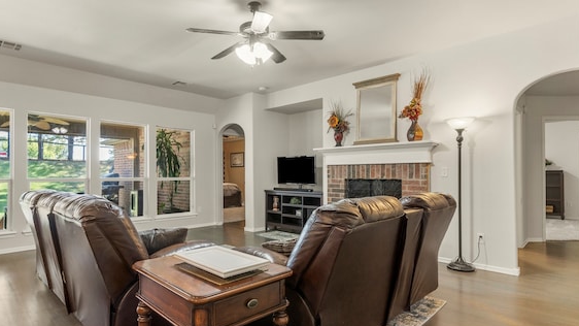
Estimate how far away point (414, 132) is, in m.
4.344
